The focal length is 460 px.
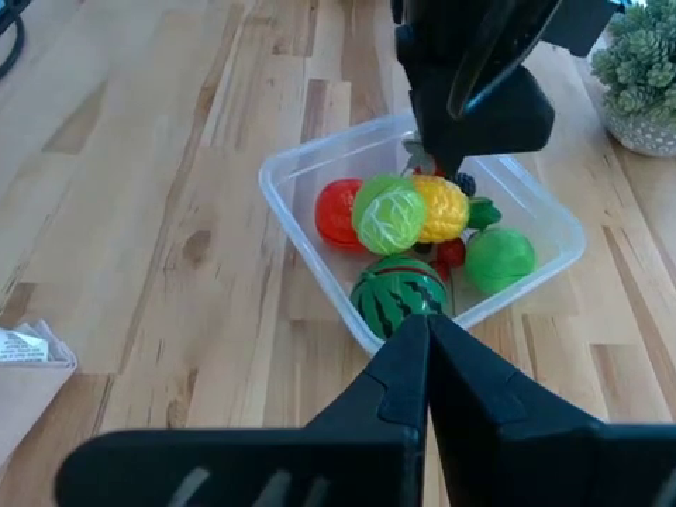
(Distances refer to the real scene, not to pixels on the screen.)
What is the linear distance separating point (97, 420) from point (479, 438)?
0.959 ft

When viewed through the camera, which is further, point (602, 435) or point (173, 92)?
point (173, 92)

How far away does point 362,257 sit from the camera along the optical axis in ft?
1.192

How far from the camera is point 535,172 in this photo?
441 mm

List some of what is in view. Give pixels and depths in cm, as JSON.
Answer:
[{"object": "produce", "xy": [413, 231], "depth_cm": 29.0}]

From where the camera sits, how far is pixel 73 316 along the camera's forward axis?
1.092 ft

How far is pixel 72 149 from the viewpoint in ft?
1.426

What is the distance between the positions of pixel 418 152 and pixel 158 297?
0.741ft

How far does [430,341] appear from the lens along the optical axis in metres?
0.087

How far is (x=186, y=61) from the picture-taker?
1.740 feet

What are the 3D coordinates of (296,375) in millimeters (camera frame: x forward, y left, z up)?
(310, 27, -82)

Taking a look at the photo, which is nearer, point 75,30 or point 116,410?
point 116,410

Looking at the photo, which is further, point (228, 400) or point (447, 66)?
point (228, 400)

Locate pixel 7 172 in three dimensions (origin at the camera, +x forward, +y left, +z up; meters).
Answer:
(0.414, 0.279, 0.069)

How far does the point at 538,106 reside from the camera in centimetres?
22.0

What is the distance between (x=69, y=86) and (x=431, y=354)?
53.5 centimetres

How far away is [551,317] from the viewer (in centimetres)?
34.2
